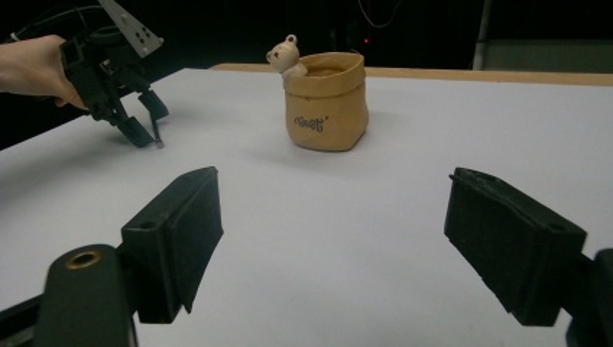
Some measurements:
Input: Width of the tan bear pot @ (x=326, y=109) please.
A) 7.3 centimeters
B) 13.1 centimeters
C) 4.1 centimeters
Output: A
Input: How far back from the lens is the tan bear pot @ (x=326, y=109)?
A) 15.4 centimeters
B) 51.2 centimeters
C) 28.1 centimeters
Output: C
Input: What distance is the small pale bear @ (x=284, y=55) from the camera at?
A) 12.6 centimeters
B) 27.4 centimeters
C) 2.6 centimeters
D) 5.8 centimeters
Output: B
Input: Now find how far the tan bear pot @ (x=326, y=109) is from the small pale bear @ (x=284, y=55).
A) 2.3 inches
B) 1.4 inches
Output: A
